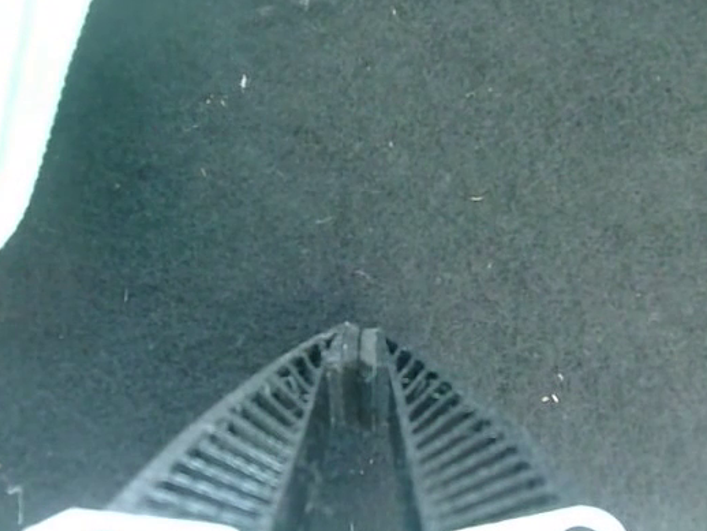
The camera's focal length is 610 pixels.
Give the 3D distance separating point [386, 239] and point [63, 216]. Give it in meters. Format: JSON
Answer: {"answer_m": 0.081}
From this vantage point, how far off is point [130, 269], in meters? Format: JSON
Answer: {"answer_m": 0.156}
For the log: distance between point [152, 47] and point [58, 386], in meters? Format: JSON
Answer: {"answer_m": 0.088}
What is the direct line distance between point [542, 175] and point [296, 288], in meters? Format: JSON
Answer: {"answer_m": 0.065}
